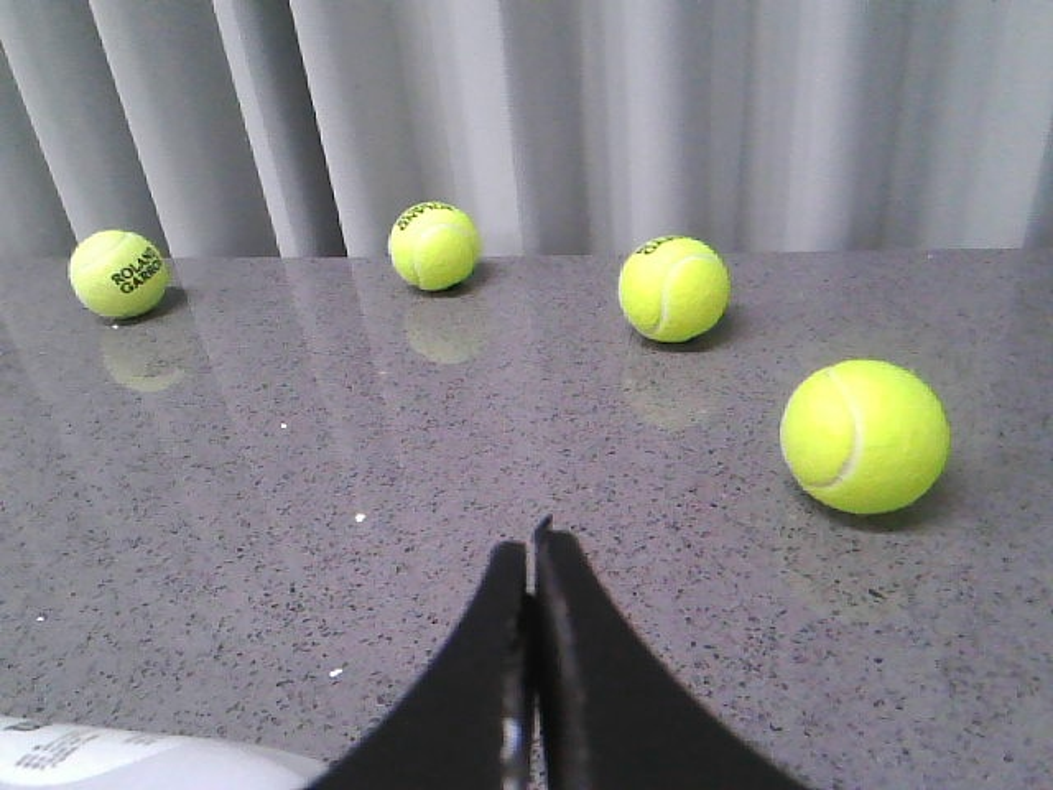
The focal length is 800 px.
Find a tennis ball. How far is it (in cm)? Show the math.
Pixel: (864, 432)
Endpoints: (838, 365), (891, 508)
Span in the image = sqrt((891 - 838)**2 + (508 - 365)**2) = 153 px
True span ~ 6.2 cm
Depth = focal length * true span / span in the image = 800 * 6.2 / 153 = 32.4 cm
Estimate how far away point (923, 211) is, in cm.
60.7
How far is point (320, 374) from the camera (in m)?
0.519
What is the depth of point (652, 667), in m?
0.080
